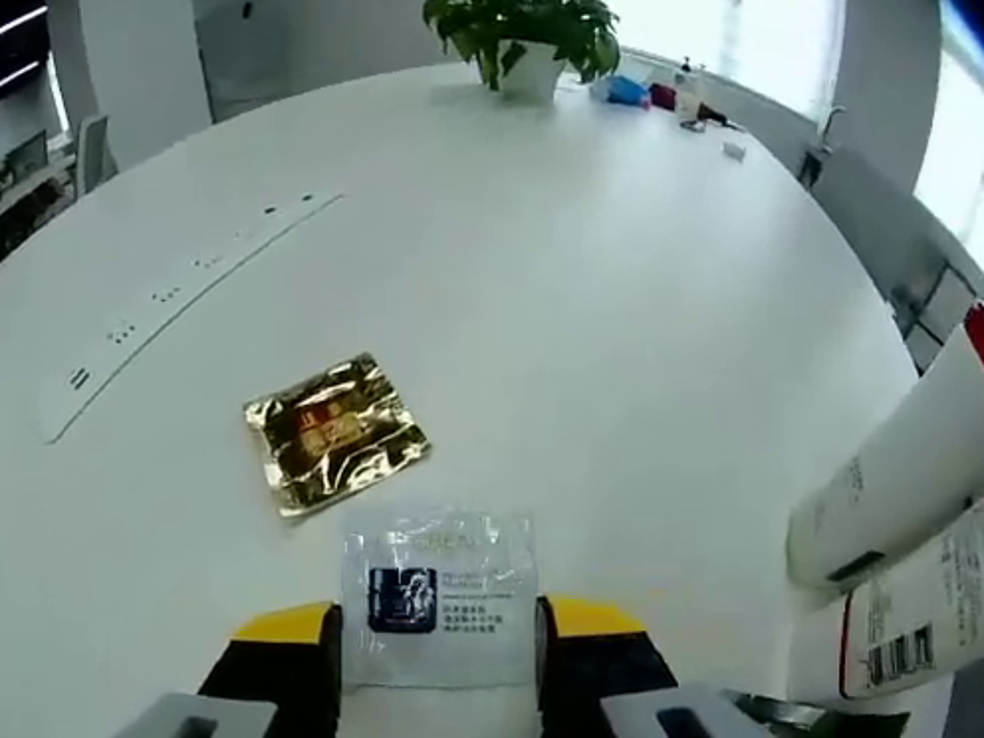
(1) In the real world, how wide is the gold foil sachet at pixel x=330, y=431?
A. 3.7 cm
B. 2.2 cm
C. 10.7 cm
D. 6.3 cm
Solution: D. 6.3 cm
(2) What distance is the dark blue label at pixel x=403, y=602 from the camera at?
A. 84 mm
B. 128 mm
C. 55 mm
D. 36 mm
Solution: B. 128 mm
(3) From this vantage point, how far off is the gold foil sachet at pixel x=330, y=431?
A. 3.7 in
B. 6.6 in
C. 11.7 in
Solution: B. 6.6 in
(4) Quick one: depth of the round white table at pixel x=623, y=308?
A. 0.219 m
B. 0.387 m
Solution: A. 0.219 m
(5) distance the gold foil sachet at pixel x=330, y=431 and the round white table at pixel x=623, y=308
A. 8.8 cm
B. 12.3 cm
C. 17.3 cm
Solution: C. 17.3 cm
